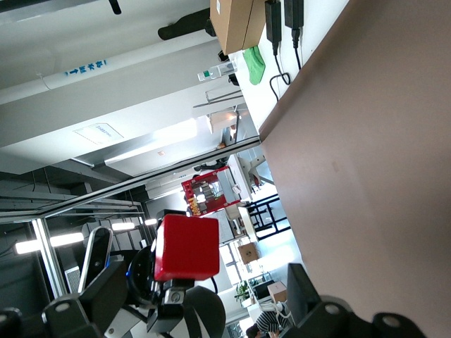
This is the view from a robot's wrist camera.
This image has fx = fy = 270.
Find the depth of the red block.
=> 203 millimetres
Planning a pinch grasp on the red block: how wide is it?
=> 47 millimetres
